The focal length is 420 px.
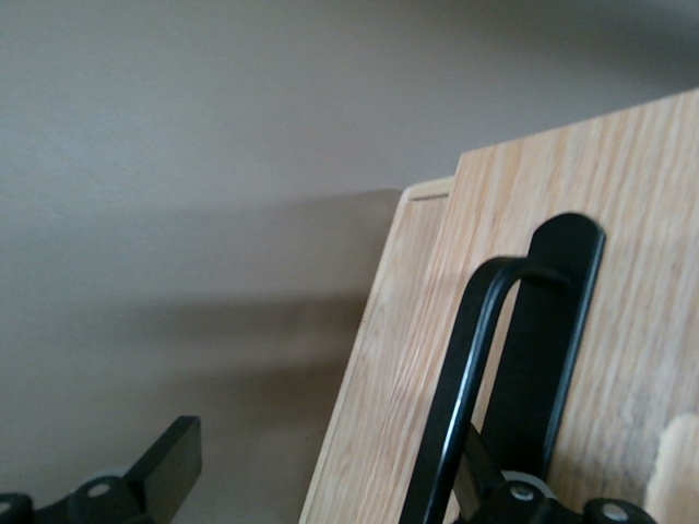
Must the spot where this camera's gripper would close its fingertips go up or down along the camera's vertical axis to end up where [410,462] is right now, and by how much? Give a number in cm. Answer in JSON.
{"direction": "down", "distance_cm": 4.3}

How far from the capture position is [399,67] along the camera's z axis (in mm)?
386

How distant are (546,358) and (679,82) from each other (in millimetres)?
585

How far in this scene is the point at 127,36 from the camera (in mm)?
301

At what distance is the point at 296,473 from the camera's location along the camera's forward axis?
1.248 feet

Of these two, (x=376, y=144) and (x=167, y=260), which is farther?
(x=376, y=144)

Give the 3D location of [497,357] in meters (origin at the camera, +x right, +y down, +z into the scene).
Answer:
(0.058, 0.036, 0.171)

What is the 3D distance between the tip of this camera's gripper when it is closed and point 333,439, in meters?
0.23

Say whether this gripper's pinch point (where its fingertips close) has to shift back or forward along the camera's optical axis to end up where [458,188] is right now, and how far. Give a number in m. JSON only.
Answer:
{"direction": "forward", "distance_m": 0.083}

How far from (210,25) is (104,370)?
0.893 feet

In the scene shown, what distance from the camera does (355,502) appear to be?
31.0 cm

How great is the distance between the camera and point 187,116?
0.32 m

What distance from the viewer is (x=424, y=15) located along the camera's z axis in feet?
1.28

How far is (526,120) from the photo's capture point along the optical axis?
0.45 metres

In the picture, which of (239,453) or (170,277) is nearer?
(170,277)

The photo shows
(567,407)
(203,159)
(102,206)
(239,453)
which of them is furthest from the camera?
(239,453)

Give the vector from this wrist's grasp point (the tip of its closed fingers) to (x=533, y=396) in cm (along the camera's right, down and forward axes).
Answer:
(7.7, -0.6, -1.2)

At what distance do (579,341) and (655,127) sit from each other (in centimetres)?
8.3

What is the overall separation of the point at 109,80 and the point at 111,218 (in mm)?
98

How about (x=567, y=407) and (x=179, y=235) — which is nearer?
(x=567, y=407)

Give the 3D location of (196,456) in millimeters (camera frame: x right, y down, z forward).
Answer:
(-53, 64, 143)

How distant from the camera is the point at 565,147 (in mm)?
185

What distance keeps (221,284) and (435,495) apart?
263 mm

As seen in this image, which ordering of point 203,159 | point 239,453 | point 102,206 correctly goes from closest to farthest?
point 102,206
point 203,159
point 239,453

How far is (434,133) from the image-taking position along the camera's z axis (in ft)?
1.33

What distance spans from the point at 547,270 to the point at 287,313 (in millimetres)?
254

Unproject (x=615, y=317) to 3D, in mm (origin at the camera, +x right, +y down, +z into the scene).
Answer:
(89, 17, 143)
